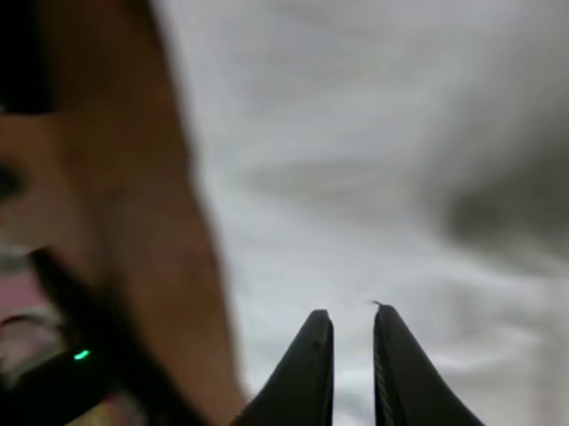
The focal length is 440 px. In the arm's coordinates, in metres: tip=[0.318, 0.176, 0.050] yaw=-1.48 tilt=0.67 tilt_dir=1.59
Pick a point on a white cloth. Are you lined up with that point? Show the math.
White cloth: pixel (530, 144)
Spot straight below the gripper: (469, 236)
Error right in the image ≈ 0.014 m
Error up in the image ≈ 0.033 m
Image right, in the arm's axes = (cos(yaw), sin(yaw)) = (cos(-1.48), sin(-1.48)) = (0.091, -0.996)
Image up, in the arm's axes = (-sin(yaw), cos(yaw)) = (0.996, 0.091)
Move = error right × image right + error up × image up = 0.014 × (0.091, -0.996) + 0.033 × (0.996, 0.091) = (0.034, -0.011) m
New position = tip + move = (0.318, 0.176) + (0.034, -0.011) = (0.352, 0.165) m
Length of the move = √(0.034² + (-0.011)²) = 0.036 m
Lined up (within 0.02 m)? 0.036 ≥ 0.02, so no
